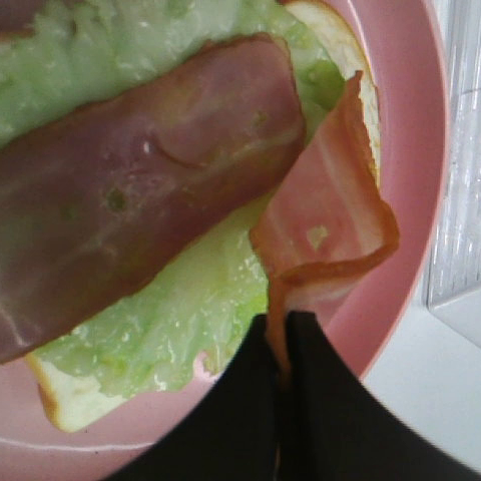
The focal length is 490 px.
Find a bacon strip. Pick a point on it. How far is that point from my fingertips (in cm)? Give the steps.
Where the fingertips would meet: pixel (280, 348), depth ≈ 12.1 cm
Bacon strip: pixel (78, 210), depth ≈ 11.6 cm
Forward = object depth - fingertip depth = 11.6 - 12.1 = -0.5 cm
Right of the fingertips ≈ -4.7 cm
Down from the fingertips ≈ -3.4 cm
Total distance = sqrt(forward^2 + right^2 + down^2) = sqrt((-0.5)^2 + (-4.7)^2 + (-3.4)^2) = 5.8 cm
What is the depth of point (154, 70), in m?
0.12
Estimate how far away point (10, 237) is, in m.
0.11
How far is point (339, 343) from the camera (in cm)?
20.6
